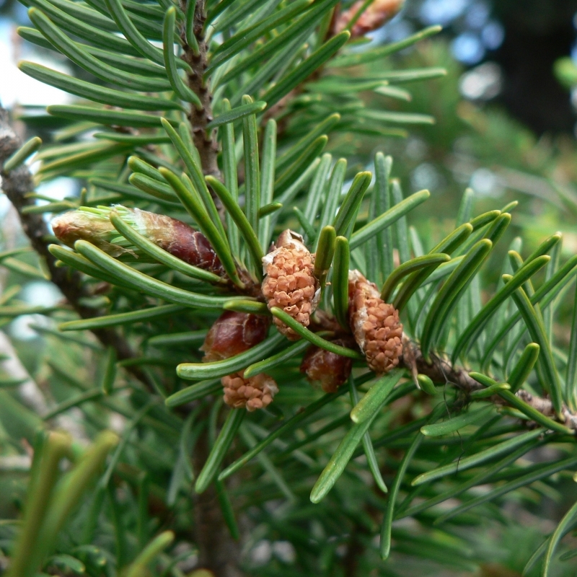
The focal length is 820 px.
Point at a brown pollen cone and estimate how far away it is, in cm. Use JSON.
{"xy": [291, 280], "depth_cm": 8.8}
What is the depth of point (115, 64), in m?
0.095
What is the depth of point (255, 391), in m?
0.095
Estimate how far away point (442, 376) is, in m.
0.103
